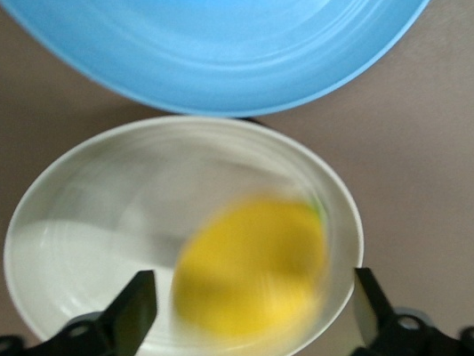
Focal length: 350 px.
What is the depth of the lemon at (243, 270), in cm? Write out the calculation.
True size: about 8.9 cm
Opposite edges: (174, 270), (325, 270)
Size in pixels = 325 - 174 = 151 px
Distance from the camera = focal length * true size / size in pixels = 350 * 8.9 / 151 = 20.6 cm
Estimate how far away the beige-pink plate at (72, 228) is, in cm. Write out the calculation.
True size: about 19.0 cm
Opposite edges: (5, 238), (363, 238)
Size in pixels = 363 - 5 = 358 px
Distance from the camera = focal length * true size / size in pixels = 350 * 19.0 / 358 = 18.6 cm
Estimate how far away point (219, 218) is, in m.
0.20
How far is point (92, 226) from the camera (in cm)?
19.5
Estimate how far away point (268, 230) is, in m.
0.20
